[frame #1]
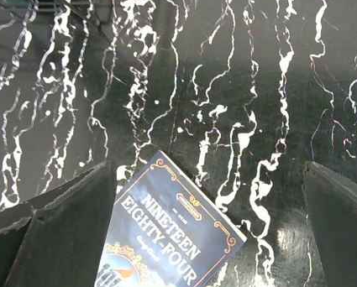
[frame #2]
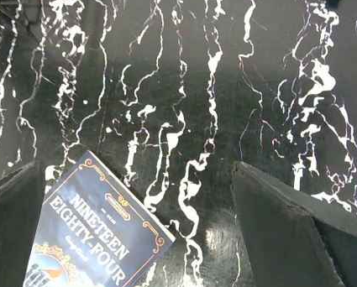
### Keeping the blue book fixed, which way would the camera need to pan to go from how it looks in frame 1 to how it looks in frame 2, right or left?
right

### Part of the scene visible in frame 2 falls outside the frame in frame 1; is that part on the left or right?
right

